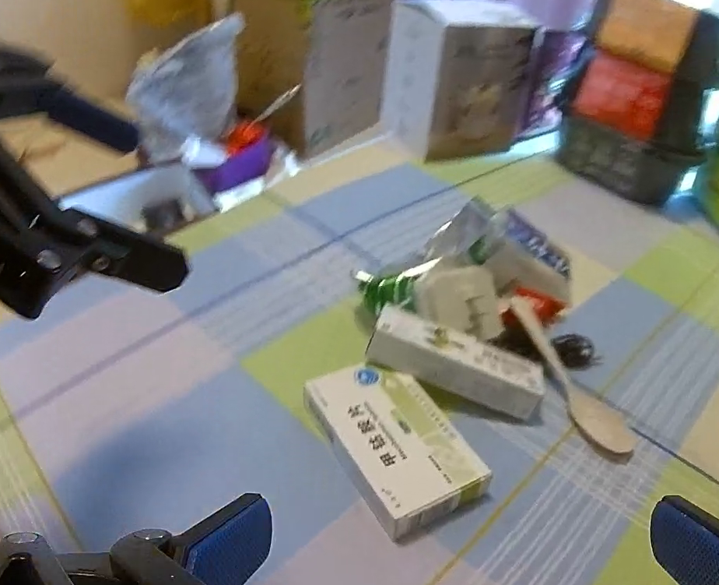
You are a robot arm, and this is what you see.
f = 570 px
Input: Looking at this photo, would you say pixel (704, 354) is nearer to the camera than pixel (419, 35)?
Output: Yep
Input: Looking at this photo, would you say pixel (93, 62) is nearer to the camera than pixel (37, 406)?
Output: Nope
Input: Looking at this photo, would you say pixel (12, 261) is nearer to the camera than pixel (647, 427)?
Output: Yep
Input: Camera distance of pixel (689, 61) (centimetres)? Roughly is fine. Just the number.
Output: 54
